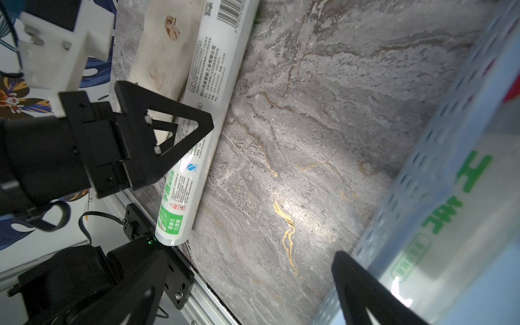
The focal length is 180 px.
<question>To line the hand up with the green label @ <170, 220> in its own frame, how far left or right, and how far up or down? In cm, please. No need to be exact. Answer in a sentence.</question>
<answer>It's 10 centimetres left and 8 centimetres down in the gripper's frame.</answer>
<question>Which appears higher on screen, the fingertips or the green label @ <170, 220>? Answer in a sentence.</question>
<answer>In the picture, the green label @ <170, 220> appears higher than the fingertips.</answer>
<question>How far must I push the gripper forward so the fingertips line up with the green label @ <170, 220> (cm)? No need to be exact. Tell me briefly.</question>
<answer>About 11 centimetres.</answer>
